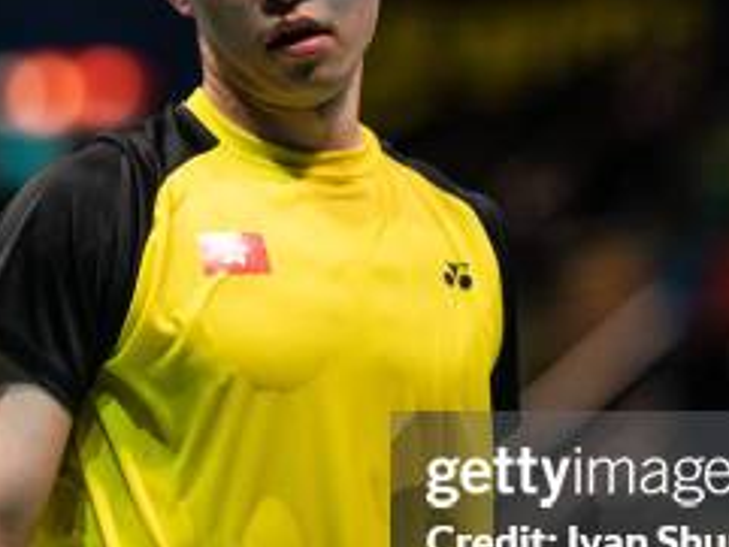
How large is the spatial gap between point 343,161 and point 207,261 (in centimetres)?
34

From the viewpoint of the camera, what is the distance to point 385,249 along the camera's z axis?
7400mm

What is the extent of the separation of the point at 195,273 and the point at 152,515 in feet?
0.80

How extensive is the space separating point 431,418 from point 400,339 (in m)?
0.10

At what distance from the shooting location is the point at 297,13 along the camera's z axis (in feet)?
23.7

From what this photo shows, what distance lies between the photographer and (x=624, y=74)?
3441 cm

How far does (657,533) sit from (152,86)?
110ft

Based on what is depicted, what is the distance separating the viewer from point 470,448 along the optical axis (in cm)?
748

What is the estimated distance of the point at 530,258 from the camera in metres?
30.9

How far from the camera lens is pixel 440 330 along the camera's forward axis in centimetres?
740

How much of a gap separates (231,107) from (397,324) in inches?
12.5

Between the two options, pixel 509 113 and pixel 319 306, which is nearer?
pixel 319 306

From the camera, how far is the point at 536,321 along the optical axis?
98.1 feet

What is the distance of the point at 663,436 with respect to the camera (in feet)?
31.0

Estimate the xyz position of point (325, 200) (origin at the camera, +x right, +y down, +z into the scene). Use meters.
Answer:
(-0.04, -0.07, 7.41)

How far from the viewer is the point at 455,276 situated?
7527 mm

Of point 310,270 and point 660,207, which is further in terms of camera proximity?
point 660,207

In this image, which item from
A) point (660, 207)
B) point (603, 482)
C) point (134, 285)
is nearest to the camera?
point (134, 285)

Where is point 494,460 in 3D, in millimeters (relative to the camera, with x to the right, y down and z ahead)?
(136, 197, 7668)

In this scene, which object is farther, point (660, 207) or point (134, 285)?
point (660, 207)

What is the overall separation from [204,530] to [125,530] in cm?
10

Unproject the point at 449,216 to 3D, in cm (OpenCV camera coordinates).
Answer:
(9, -6, 769)

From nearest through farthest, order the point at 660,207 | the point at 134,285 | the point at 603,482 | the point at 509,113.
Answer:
the point at 134,285 < the point at 603,482 < the point at 660,207 < the point at 509,113
